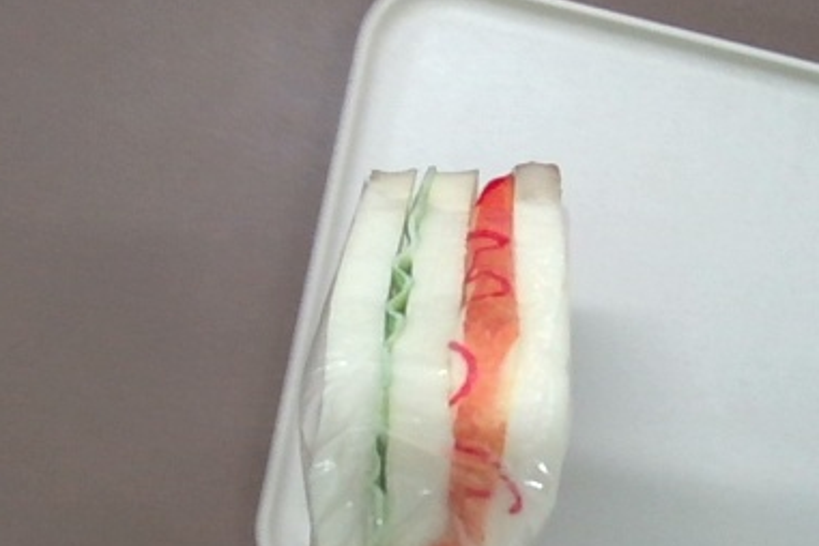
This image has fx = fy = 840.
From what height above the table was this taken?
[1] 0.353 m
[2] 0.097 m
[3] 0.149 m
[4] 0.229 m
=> [1] 0.353 m
